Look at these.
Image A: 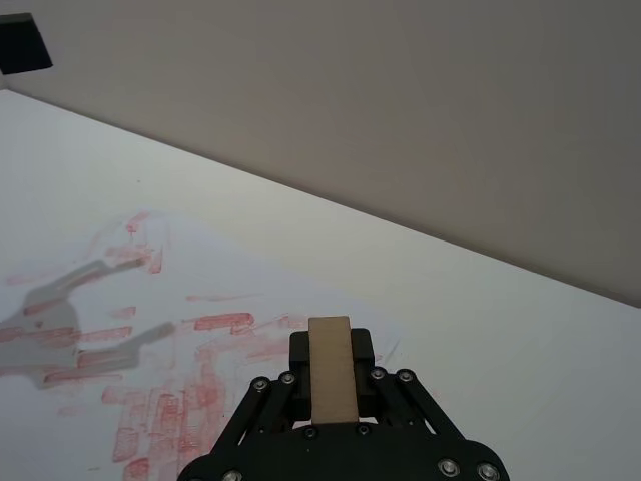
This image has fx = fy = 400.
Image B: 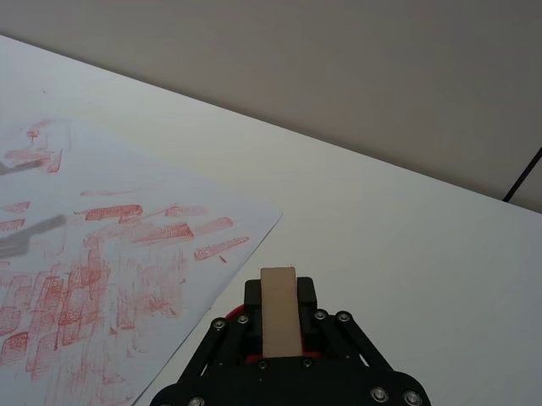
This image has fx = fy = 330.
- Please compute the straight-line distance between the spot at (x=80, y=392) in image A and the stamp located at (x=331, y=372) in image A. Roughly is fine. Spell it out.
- Eighteen centimetres.
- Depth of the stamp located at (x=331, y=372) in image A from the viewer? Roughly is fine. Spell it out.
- Fifteen centimetres.
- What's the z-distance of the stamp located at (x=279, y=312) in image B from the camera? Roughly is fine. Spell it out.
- Fifteen centimetres.
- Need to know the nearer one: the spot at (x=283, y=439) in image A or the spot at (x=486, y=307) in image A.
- The spot at (x=283, y=439) in image A.
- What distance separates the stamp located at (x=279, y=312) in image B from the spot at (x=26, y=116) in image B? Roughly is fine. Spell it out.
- Thirty-five centimetres.
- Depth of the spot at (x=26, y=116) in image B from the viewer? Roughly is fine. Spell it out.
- Thirty-four centimetres.
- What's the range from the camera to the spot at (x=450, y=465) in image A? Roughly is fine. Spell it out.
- Ten centimetres.
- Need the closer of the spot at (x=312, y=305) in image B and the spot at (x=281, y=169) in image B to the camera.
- The spot at (x=312, y=305) in image B.
